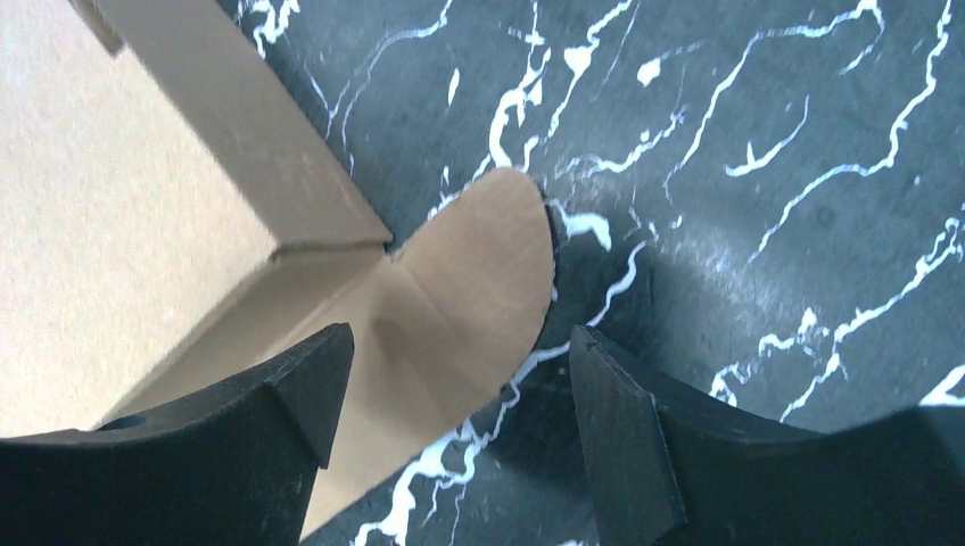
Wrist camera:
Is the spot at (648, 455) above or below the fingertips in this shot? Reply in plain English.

The spot at (648, 455) appears below the fingertips in the shot.

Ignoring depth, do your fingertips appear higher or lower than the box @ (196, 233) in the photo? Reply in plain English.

In the photo, the fingertips appear lower than the box @ (196, 233).

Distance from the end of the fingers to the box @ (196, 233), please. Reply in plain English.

The Euclidean distance from the gripper fingertips to the box is 7.4 cm.

